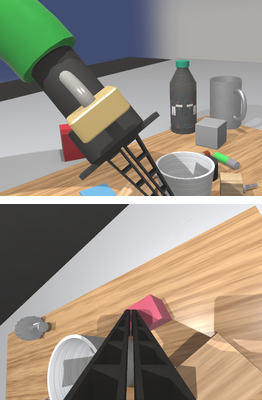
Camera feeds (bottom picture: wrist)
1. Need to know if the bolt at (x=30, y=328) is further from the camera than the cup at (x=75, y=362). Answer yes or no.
yes
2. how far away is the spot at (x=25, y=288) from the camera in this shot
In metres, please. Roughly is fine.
about 0.61 metres
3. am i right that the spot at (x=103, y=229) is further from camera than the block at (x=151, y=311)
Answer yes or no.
yes
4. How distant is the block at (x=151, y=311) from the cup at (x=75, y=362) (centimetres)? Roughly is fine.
about 10 centimetres
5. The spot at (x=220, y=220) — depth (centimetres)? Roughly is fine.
about 16 centimetres
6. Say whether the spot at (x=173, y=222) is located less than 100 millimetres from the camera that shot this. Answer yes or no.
no
